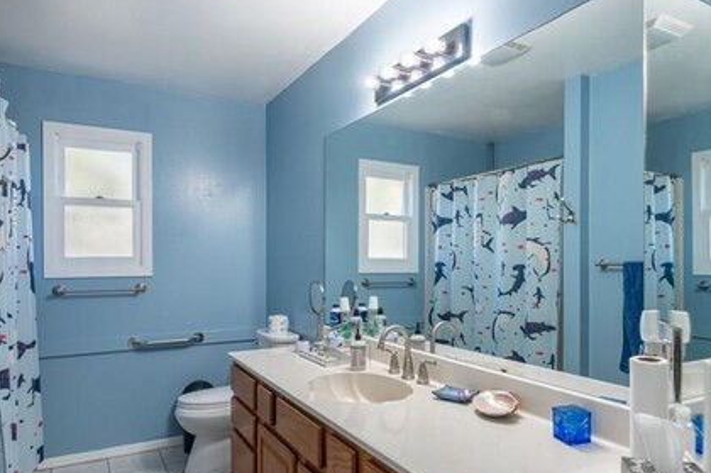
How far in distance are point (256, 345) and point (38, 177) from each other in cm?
171

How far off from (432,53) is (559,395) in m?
1.34

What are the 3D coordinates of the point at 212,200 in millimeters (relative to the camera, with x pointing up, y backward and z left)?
(240, -3443, 989)

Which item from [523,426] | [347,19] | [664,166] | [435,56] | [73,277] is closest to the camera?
[664,166]

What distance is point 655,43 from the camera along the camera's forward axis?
1.18 metres

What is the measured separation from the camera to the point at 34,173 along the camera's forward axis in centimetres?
297

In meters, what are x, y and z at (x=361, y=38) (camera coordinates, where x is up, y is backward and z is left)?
(0.98, -2.46, -0.03)

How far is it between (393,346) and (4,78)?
2700 mm

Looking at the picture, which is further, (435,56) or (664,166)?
(435,56)

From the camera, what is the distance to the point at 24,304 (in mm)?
2537

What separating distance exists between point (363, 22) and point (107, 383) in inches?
104

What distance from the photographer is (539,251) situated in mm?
1597

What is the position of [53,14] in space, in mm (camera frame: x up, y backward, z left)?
(1029, -2382, 1406)

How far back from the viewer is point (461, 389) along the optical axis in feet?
5.47

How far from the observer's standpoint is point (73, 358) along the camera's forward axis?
3024mm

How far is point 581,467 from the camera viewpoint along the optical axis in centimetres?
107

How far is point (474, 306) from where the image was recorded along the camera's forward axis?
185 cm

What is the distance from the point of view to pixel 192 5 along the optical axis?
2.30m

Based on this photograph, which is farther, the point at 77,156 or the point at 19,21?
the point at 77,156

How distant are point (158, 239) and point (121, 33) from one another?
4.15ft

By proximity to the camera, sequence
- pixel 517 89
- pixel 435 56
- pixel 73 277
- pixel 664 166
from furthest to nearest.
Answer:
pixel 73 277 → pixel 435 56 → pixel 517 89 → pixel 664 166

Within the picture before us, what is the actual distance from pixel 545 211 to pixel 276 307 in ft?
7.34

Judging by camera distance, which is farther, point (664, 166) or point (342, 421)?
point (342, 421)
